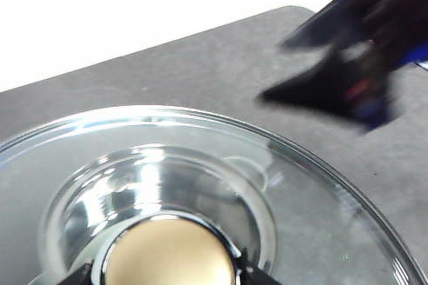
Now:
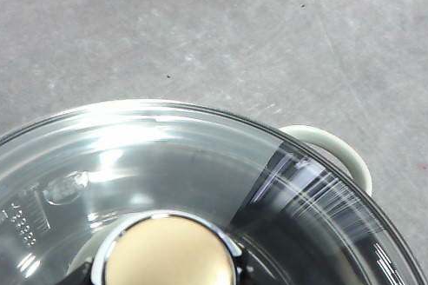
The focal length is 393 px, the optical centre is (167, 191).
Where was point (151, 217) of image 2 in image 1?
moved
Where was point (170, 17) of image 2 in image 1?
[184, 105]
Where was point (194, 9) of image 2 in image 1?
[199, 100]
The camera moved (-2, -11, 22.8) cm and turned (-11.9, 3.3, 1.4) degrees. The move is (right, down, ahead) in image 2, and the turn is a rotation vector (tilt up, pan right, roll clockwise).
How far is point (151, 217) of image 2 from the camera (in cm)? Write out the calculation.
In image 1: it moved, so can't triangulate
Depth by eye ≈ 13.6 cm
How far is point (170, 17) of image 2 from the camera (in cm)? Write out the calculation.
In image 1: (184, 105)
Lens distortion: small
With the camera's turn undone = (184, 105) rotated by (11.9, -3.3, -1.4) degrees = (158, 14)
Shift in x = 158 - 170 = -12 px
Pixels from centre = 158 - 167 = -9 px
Depth = (focal length · move right - pixels from centre · move ahead) / shift = (393 · (-2) - (-9) · 22.8) / (-12) = (-786 - (-205.2)) / (-12) = -580.8 / (-12) = 48.4 cm
